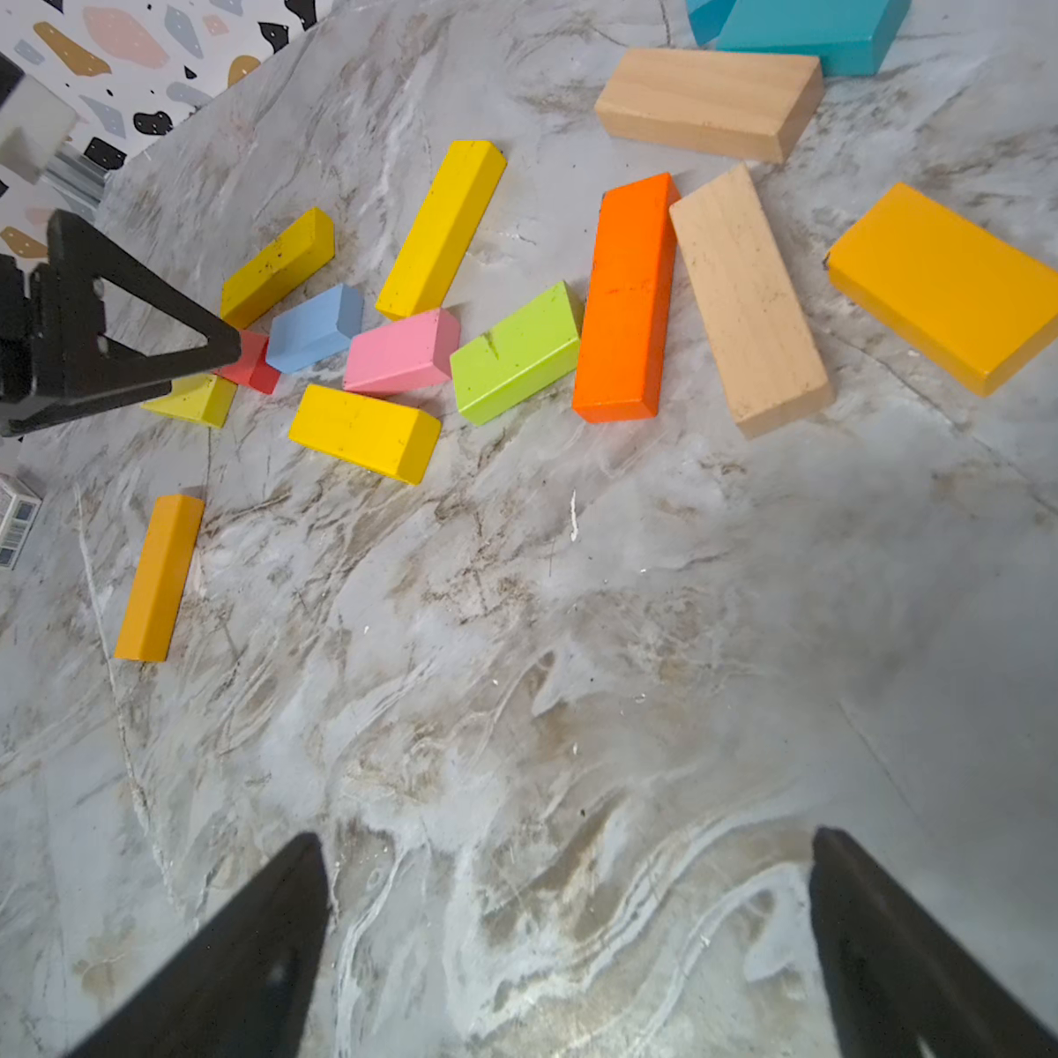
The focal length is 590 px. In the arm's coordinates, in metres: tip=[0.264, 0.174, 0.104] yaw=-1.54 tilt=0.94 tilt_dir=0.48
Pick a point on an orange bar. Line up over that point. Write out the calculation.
Orange bar: at (622, 358)
Where the gripper would land: (740, 820)
Offset right in the image ≈ -0.024 m
Offset up in the image ≈ 0.141 m
Image right, in the arm's axes = (cos(yaw), sin(yaw)) = (cos(-1.54), sin(-1.54)) = (0.031, -1.000)
Image up, in the arm's axes = (-sin(yaw), cos(yaw)) = (1.000, 0.031)
Move = offset right * image right + offset up * image up = -0.024 * (0.031, -1.000) + 0.141 * (1.000, 0.031) = (0.140, 0.028) m
Goal = tip + move = (0.264, 0.174) + (0.140, 0.028) = (0.404, 0.202) m
Distance to move = sqrt(0.140^2 + 0.028^2) = 0.143 m
Lined up to begin with (within 0.02 m)? 0.143 >= 0.02, so no
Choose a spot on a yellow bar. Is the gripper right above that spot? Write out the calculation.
Yellow bar: at (168, 545)
Where the gripper would land: (740, 820)
Offset right in the image ≈ -0.311 m
Offset up in the image ≈ 0.122 m
Image right, in the arm's axes = (cos(yaw), sin(yaw)) = (cos(-1.54), sin(-1.54)) = (0.031, -1.000)
Image up, in the arm's axes = (-sin(yaw), cos(yaw)) = (1.000, 0.031)
Move = offset right * image right + offset up * image up = -0.311 * (0.031, -1.000) + 0.122 * (1.000, 0.031) = (0.112, 0.315) m
Goal = tip + move = (0.264, 0.174) + (0.112, 0.315) = (0.376, 0.489) m
Distance to move = sqrt(0.112^2 + 0.315^2) = 0.334 m
Lined up (within 0.02 m)? 0.334 >= 0.02, so no
